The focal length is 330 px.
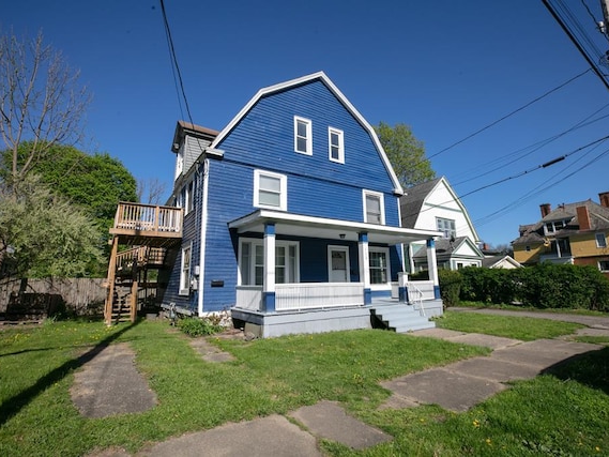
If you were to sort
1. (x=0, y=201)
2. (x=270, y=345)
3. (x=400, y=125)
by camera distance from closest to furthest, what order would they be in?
(x=270, y=345)
(x=0, y=201)
(x=400, y=125)

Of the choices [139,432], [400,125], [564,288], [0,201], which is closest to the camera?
[139,432]

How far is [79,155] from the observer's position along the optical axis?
1164 inches

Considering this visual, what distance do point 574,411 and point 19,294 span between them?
18.3 meters

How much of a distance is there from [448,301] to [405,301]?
798 centimetres

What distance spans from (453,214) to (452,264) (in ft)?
18.6

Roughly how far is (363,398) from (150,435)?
9.22ft

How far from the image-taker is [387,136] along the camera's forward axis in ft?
114

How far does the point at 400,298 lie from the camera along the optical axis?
12691 mm

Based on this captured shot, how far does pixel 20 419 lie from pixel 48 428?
57 cm

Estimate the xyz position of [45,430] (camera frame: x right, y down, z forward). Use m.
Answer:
(-2.90, 2.27, 3.74)

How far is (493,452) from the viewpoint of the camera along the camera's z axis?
3.19 meters

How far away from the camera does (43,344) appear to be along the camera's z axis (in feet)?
29.1

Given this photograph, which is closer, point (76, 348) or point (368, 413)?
point (368, 413)

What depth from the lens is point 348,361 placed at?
6719mm

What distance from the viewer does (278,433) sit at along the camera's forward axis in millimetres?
3714

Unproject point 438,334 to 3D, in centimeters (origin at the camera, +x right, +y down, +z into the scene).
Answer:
(410, 324, 989)

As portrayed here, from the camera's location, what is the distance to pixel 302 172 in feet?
45.9

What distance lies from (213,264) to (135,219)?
3.94 metres

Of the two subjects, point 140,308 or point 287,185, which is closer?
point 287,185

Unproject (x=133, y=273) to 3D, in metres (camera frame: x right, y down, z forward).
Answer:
(-7.35, 1.92, 14.23)

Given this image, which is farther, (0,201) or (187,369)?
(0,201)

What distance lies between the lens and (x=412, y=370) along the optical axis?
6.17 metres
